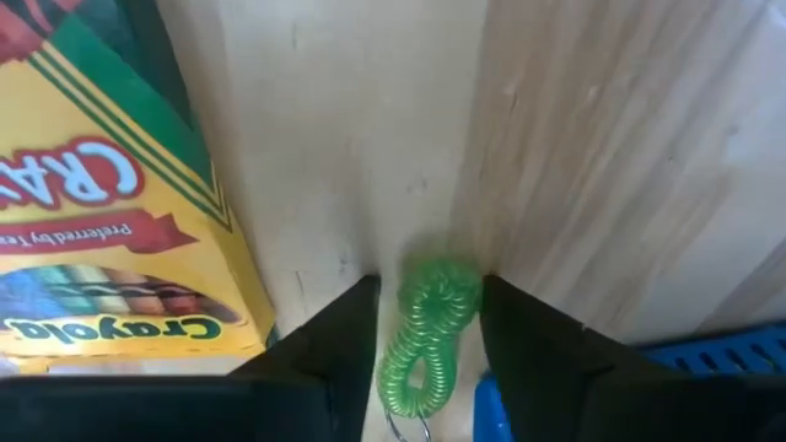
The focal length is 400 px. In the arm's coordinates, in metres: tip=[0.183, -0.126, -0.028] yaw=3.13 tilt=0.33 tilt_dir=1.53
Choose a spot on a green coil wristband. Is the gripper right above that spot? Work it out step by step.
Green coil wristband: pixel (425, 330)
Spot straight below the gripper: (432, 294)
Offset right in the image ≈ -0.003 m
Offset up in the image ≈ 0.000 m
Image right, in the arm's axes = (cos(yaw), sin(yaw)) = (cos(3.13), sin(3.13)) = (-1.000, 0.012)
Image up, in the arm's axes = (-sin(yaw), cos(yaw)) = (-0.012, -1.000)
Move = offset right · image right + offset up · image up = -0.003 · (-1.000, 0.012) + 0.000 · (-0.012, -1.000) = (0.003, 0.000) m
Target = tip + move = (0.183, -0.126) + (0.003, 0.000) = (0.186, -0.126) m
Length of the move = √(0.003² + 0.000²) = 0.003 m
Lined up (within 0.02 m)? 0.003 < 0.02, so yes
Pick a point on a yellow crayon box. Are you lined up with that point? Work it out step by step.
Yellow crayon box: pixel (91, 233)
Spot straight below the gripper: (432, 294)
Offset right in the image ≈ -0.072 m
Offset up in the image ≈ 0.033 m
Image right, in the arm's axes = (cos(yaw), sin(yaw)) = (cos(3.13), sin(3.13)) = (-1.000, 0.012)
Image up, in the arm's axes = (-sin(yaw), cos(yaw)) = (-0.012, -1.000)
Move = offset right · image right + offset up · image up = -0.072 · (-1.000, 0.012) + 0.033 · (-0.012, -1.000) = (0.072, -0.034) m
Target = tip + move = (0.183, -0.126) + (0.072, -0.034) = (0.255, -0.160) m
Length of the move = √(0.072² + (-0.034)²) = 0.080 m
Lined up (within 0.02 m)? 0.080 ≥ 0.02, so no
